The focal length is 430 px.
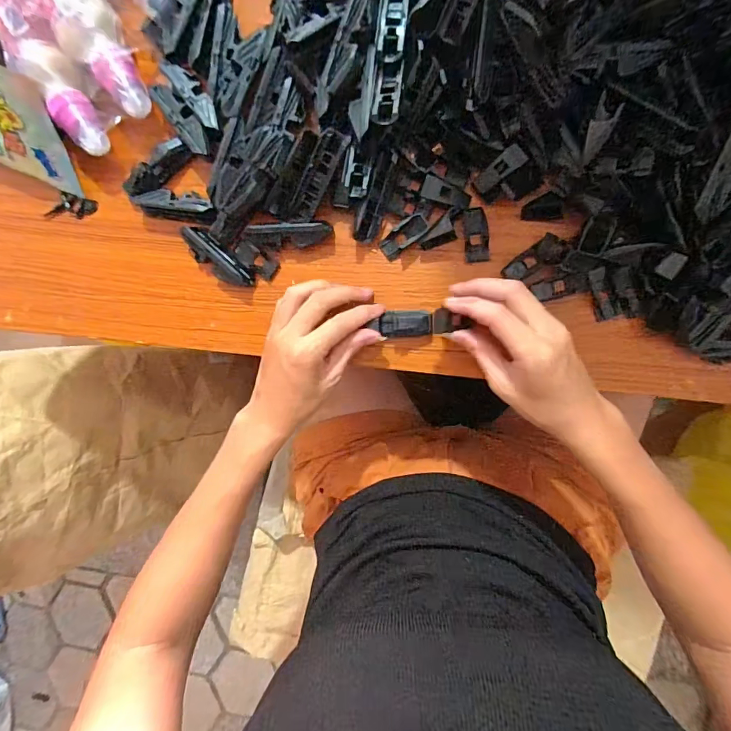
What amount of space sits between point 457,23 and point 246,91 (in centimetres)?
16.6

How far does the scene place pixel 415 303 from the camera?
35.4 cm

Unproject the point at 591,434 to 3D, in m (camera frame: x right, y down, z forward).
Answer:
(0.157, 0.047, 0.300)

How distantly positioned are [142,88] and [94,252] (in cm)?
14.9

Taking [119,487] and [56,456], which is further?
[119,487]

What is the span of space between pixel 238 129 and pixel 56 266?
0.22m

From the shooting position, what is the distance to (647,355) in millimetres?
327

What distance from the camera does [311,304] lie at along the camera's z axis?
32.5 cm

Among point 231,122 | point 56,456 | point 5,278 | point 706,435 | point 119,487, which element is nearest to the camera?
point 231,122

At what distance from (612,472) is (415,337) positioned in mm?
170

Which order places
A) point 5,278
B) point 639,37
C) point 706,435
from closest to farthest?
point 639,37 → point 5,278 → point 706,435

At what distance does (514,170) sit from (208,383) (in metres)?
0.67

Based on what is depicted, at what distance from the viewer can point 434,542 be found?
39.5 cm

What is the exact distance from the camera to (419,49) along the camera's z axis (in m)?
0.29

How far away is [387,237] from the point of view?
344 mm

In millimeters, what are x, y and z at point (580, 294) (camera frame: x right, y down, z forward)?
(166, -55, 329)

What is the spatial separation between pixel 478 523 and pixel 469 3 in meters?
0.42

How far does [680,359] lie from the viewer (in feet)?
1.06

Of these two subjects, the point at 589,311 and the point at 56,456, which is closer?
the point at 589,311

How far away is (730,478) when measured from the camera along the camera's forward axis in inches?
31.05

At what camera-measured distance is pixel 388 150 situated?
1.064ft

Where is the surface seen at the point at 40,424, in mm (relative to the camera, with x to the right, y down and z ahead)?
(-422, 76, 559)

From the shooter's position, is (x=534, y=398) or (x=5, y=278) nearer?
(x=534, y=398)
